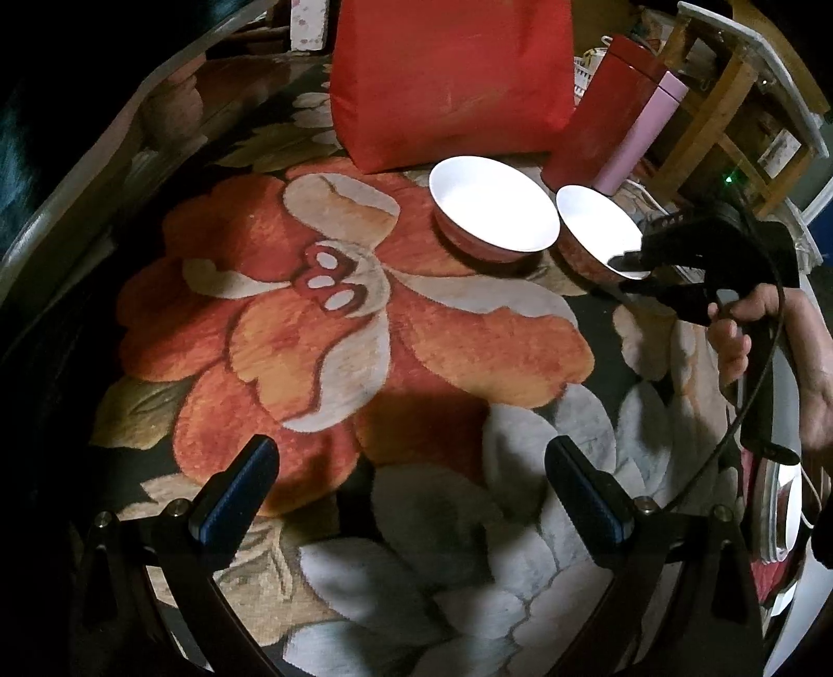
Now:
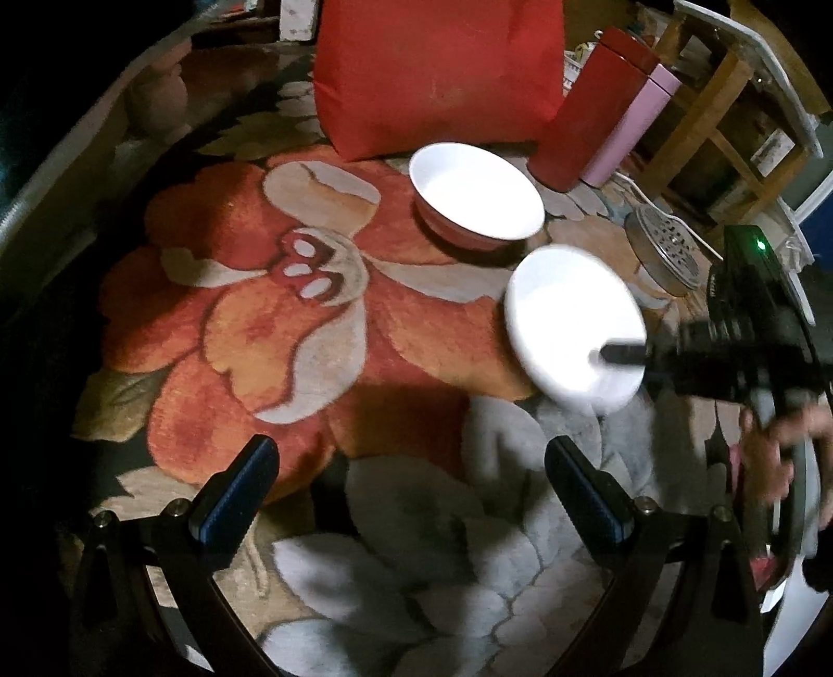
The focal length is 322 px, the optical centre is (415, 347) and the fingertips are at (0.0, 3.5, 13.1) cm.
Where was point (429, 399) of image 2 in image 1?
[450, 407]
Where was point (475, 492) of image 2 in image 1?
[494, 497]
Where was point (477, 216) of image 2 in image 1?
[494, 228]
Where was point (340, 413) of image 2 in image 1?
[366, 421]
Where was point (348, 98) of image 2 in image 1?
[364, 110]
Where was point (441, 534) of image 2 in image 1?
[461, 537]
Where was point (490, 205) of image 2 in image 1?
[507, 217]
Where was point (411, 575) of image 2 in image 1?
[430, 577]
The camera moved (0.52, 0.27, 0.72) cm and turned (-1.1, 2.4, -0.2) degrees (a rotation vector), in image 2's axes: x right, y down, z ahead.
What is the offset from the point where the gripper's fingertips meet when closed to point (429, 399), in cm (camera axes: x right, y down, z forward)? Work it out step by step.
In image 1: (450, 407)
Lens distortion: small
Corrected for the turn = (450, 407) rotated by (1.1, -2.4, 0.2) degrees = (436, 401)
Disparity in x = 436 - 429 = 7 px, too small to triangulate
Estimated depth ≈ 19.9 cm
Right of the camera = (x - centre x) · depth / focal length = (429 - 415) · 19.9 / 322 = 0.9 cm
Down from the camera = (y - centre y) · depth / focal length = (399 - 347) · 19.9 / 322 = 3.2 cm
Offset = (right, down, depth) - fingertips = (0.9, 3.2, 19.9) - (0.0, 3.5, 13.1) = (0.9, -0.3, 6.8) cm
Between the fingers? no
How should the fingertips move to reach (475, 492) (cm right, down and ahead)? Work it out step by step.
In image 1: (494, 497)
Lens distortion: too large to triangulate
Estimated depth ≈ 18.3 cm
Right of the camera ≈ 3.7 cm
Down from the camera ≈ 8.9 cm
Offset = (right, down, depth) - fingertips = (3.7, 8.9, 18.3) - (0.0, 3.5, 13.1) = (3.7, 5.4, 5.2) cm
Between the fingers? no
